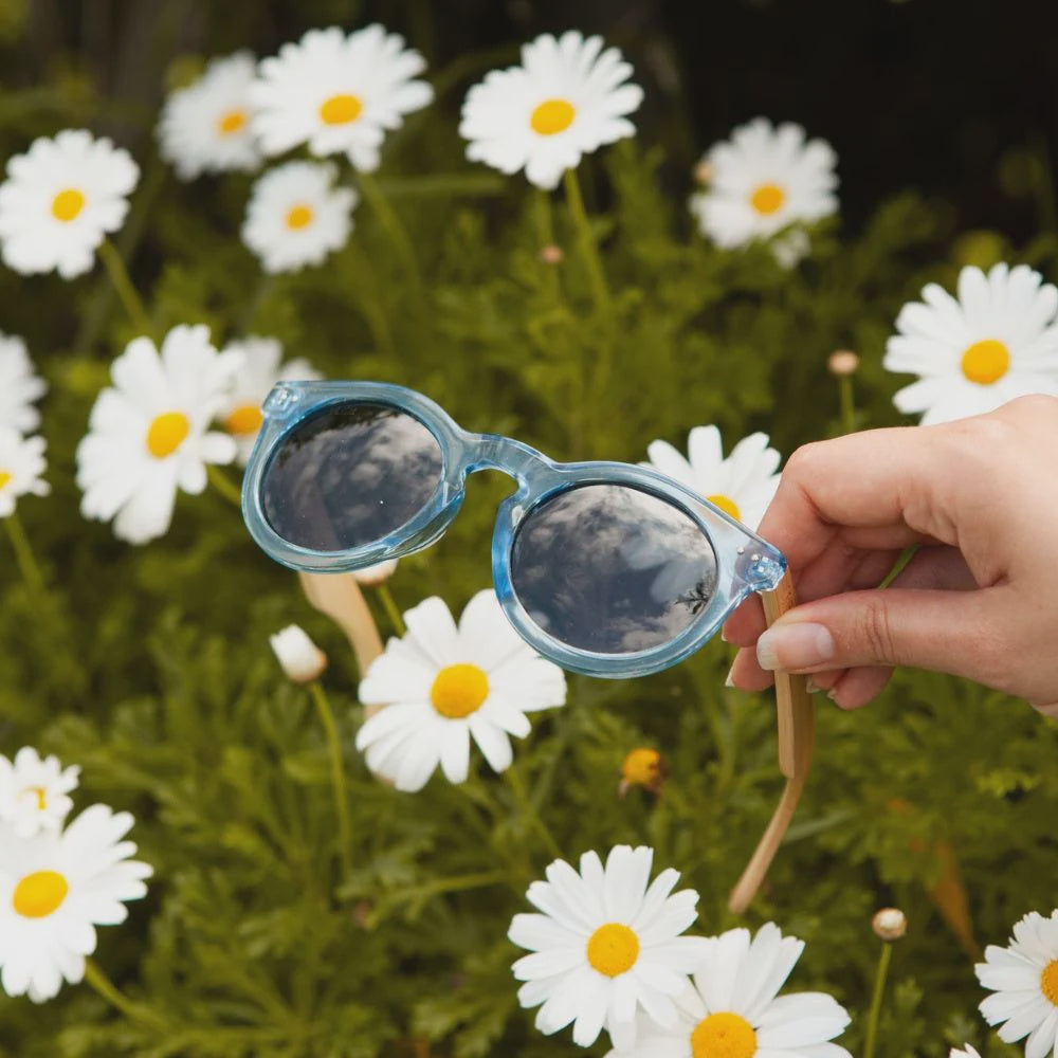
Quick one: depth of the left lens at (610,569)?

0.495 metres

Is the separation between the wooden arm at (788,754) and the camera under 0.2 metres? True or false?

false

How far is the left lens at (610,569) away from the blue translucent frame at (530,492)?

0.029 metres

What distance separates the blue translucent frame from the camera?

0.504 metres

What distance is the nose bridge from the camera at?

0.510 metres

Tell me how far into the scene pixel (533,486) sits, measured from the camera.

0.505 metres

